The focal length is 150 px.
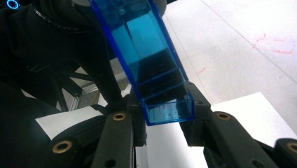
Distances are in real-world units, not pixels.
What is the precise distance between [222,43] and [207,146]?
0.720 ft

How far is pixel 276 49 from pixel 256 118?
0.356 ft

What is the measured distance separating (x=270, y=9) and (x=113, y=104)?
1.128 feet

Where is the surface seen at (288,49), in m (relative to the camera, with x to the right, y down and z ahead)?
(0.182, -0.045, 0.197)

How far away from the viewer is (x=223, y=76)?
0.208m

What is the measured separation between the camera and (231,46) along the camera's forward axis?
23.8 centimetres

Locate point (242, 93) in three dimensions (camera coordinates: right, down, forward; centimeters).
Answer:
(11.4, 1.2, 18.2)

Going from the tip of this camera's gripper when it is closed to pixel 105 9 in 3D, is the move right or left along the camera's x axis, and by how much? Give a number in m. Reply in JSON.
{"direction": "left", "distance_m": 0.028}

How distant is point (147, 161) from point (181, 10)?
34.1 centimetres

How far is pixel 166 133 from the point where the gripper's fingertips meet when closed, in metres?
0.093

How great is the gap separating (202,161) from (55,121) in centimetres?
24.5

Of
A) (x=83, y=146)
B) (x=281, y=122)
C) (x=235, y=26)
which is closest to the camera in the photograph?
(x=83, y=146)

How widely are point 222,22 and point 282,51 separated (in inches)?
4.63

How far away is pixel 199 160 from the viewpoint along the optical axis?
0.155 m

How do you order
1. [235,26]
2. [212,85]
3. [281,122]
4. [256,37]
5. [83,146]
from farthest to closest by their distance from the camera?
[235,26] > [256,37] > [212,85] > [281,122] > [83,146]

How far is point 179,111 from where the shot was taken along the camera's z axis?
0.073 m

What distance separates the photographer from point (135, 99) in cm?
8.3

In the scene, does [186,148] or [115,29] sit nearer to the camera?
[115,29]

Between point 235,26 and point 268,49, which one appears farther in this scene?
point 235,26

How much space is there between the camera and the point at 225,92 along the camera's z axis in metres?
0.191

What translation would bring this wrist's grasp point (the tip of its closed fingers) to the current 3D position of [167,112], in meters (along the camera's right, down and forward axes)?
(0.000, 0.007, -0.040)

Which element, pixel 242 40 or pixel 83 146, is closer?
pixel 83 146

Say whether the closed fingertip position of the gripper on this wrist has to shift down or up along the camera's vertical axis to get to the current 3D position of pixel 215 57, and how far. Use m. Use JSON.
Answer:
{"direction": "up", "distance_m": 0.048}

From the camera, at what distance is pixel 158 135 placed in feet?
0.619

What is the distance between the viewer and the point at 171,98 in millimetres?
70

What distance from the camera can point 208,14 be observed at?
0.319m

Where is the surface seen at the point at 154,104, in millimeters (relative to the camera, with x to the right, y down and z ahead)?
(3, 9, 70)
